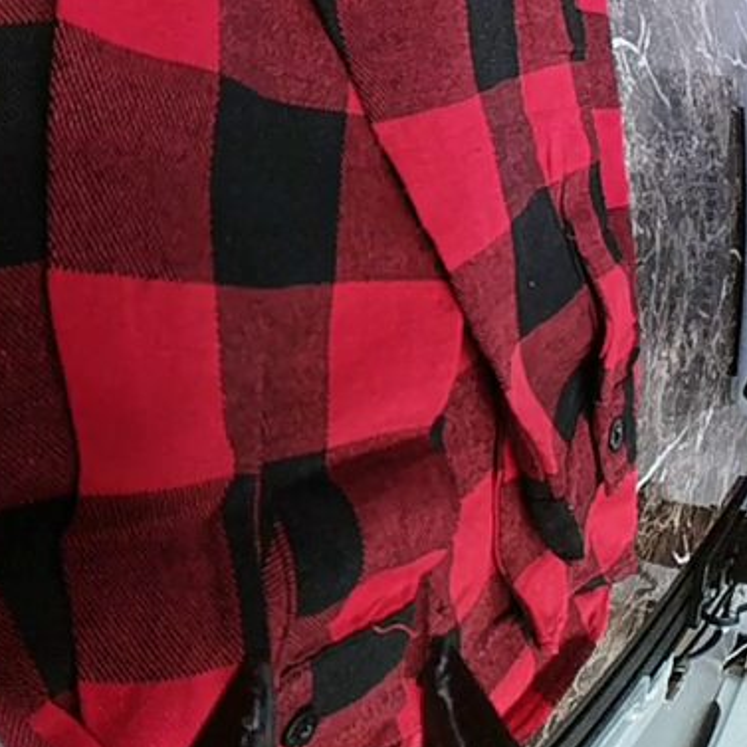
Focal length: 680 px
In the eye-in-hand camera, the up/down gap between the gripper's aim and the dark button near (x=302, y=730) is 59 mm down.
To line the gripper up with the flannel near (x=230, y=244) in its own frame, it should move 22 mm left and 49 mm up.
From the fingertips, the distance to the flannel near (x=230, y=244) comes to 76 mm.
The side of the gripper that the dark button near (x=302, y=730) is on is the left.
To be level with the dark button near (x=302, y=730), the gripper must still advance 26 mm.
